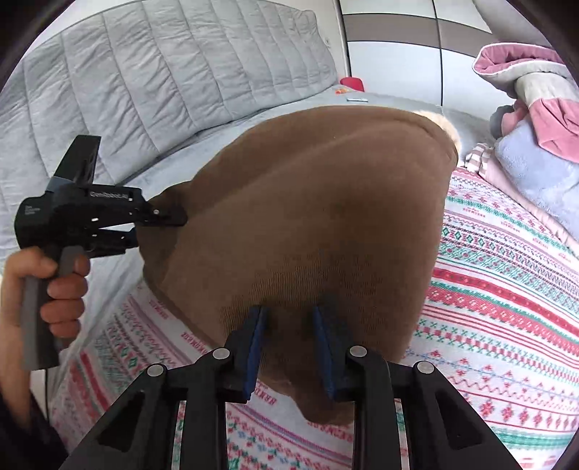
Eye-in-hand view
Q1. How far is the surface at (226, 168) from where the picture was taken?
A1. 0.194 meters

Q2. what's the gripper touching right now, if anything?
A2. maybe the brown fabric between its fingers

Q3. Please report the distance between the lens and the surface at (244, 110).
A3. 0.621 meters

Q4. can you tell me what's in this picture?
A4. a big piece of brown fabric is bunched up over a patterned, striped cover, with black gripper fingers in front, a hand holding a black device on the left, and grey quilted fabric and folded pink and blue cloth behind.

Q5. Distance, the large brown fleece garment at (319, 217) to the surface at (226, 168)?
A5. 0.108 meters

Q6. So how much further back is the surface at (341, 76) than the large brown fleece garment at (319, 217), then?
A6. 1.174 meters

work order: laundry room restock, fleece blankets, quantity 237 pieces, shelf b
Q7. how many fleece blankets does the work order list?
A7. 237 pieces

